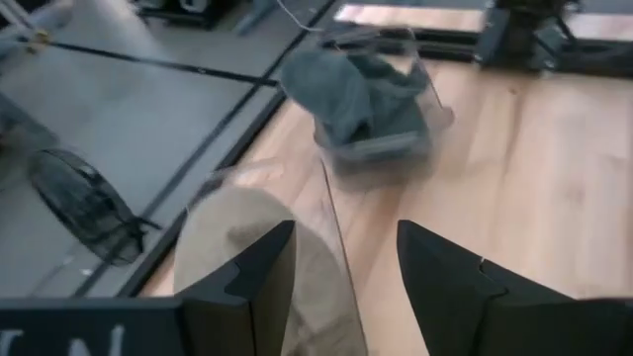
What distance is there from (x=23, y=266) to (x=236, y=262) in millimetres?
2178

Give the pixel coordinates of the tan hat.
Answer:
(218, 229)

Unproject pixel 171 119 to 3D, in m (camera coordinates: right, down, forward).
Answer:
(-0.976, -0.410, 2.110)

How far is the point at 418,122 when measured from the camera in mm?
417

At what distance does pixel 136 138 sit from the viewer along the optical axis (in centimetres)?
205.0

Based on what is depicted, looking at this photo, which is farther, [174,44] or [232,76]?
[174,44]

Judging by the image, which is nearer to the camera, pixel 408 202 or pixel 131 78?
pixel 408 202

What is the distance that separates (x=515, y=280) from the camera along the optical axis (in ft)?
0.21

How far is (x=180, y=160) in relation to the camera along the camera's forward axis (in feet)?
6.08

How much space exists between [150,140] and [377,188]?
1.95 meters

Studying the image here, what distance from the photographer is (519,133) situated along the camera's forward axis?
0.47 m

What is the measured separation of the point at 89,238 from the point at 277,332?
154.4 cm

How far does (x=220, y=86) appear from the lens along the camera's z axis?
2.22 meters

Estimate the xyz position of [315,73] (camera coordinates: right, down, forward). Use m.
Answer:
(-0.006, -0.151, 0.450)

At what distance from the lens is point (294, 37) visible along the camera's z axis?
95.08 inches

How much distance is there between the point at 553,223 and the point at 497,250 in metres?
0.08

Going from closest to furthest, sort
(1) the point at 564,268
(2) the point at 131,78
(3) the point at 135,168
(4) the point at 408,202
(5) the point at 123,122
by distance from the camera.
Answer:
1. (1) the point at 564,268
2. (4) the point at 408,202
3. (3) the point at 135,168
4. (5) the point at 123,122
5. (2) the point at 131,78

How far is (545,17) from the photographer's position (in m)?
0.48
